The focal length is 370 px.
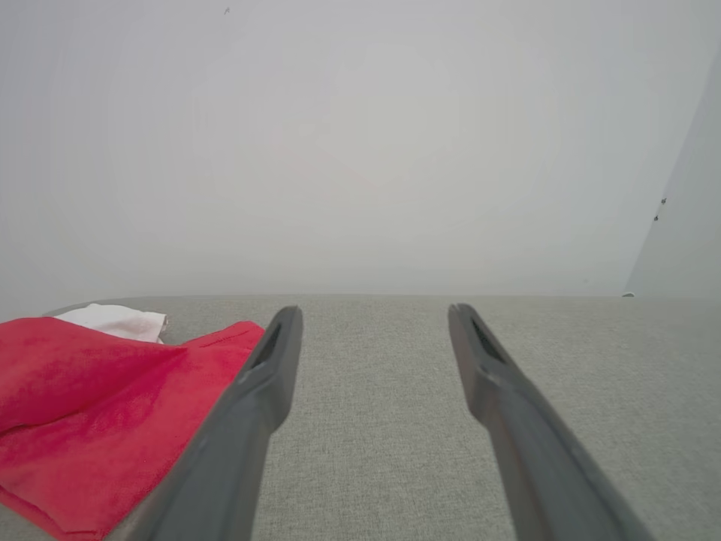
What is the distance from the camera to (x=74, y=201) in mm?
539

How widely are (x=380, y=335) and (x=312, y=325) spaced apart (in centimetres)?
7.2

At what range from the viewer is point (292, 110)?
0.518 metres

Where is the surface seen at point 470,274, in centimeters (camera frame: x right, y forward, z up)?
(20.7, 68.8, -0.8)

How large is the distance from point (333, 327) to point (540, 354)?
203 mm

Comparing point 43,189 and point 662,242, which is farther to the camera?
point 662,242

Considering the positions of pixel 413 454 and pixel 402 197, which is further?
pixel 402 197

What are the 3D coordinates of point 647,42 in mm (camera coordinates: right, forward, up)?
(457, 539, 365)

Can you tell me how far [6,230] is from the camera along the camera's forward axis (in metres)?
0.546

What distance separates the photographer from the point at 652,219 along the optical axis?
0.692 meters

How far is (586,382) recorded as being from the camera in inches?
11.90

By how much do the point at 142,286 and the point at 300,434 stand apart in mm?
473

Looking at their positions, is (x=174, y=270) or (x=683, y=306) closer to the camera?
(x=683, y=306)

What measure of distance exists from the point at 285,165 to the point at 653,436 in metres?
0.521

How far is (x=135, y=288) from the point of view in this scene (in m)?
0.612

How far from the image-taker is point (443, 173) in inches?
23.24

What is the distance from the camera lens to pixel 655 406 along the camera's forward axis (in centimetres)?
28.0

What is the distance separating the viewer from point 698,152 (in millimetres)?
597

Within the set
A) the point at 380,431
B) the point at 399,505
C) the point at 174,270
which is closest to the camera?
the point at 399,505

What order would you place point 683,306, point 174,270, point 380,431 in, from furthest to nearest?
point 174,270 > point 683,306 > point 380,431

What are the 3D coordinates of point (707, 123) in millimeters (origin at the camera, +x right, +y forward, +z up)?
(597, 579, 253)

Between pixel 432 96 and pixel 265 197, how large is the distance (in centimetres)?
29.4

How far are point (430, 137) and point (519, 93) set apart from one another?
0.154 m
